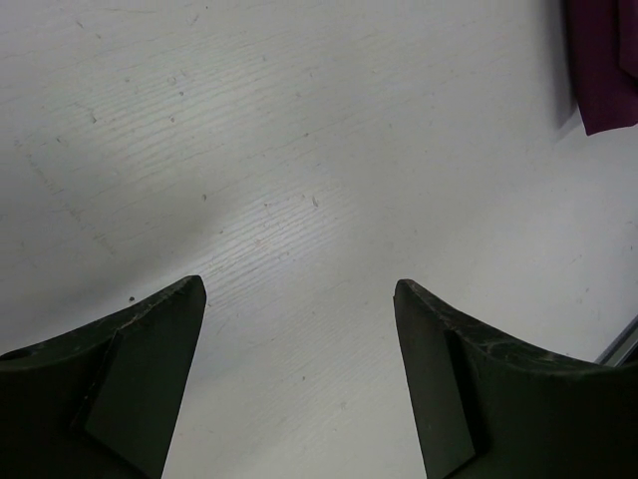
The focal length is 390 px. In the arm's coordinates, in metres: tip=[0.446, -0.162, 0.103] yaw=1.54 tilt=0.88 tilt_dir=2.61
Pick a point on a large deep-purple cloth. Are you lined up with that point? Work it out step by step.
Large deep-purple cloth: pixel (603, 25)
Going straight down, the gripper lands at: (228, 254)
Offset right in the image: about 0.293 m
Offset up in the image: about 0.163 m
Image right, in the arm's axes = (cos(yaw), sin(yaw)) = (cos(1.54), sin(1.54)) = (0.031, 1.000)
Image up, in the arm's axes = (-sin(yaw), cos(yaw)) = (-1.000, 0.031)
Move = offset right * image right + offset up * image up = 0.293 * (0.031, 1.000) + 0.163 * (-1.000, 0.031) = (-0.154, 0.298) m
Target = tip + move = (0.446, -0.162) + (-0.154, 0.298) = (0.292, 0.136) m
Distance to move = sqrt((-0.154)^2 + 0.298^2) = 0.335 m
Lined up (within 0.02 m)? 0.335 >= 0.02, so no
